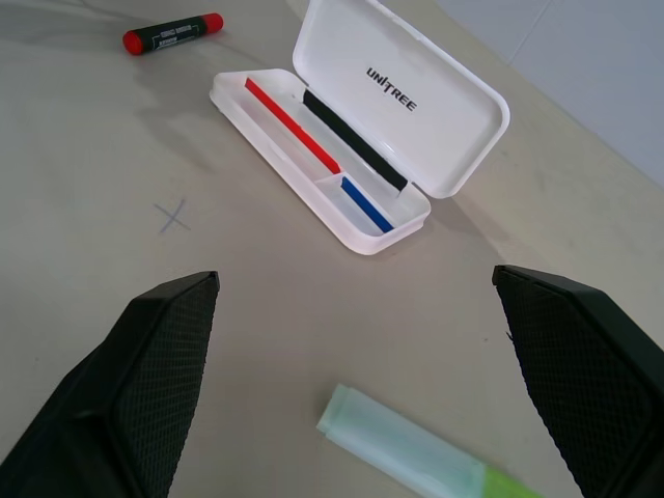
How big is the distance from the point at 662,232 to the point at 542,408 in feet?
1.620

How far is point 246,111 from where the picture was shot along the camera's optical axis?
0.338m

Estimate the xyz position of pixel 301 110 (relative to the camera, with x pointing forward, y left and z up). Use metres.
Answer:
(0.374, 0.024, 0.127)

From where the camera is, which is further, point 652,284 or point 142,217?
point 652,284

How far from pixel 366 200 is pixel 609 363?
254 millimetres

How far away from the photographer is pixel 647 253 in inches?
16.04

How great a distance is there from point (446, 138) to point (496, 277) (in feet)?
0.744

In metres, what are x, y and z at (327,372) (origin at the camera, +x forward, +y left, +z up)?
(0.225, 0.000, -0.069)

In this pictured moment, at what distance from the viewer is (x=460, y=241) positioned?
0.334m

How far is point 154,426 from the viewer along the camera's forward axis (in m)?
0.066

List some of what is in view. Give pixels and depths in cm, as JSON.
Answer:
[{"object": "case", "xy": [399, 93], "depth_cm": 32.2}, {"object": "red marker", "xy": [171, 34], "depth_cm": 36.3}]

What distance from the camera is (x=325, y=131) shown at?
36.9cm

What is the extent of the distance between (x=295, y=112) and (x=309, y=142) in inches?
2.16

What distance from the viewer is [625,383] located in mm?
60

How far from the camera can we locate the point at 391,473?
0.654 ft

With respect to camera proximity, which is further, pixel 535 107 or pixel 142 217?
pixel 535 107

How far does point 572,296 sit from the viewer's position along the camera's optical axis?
2.93 inches
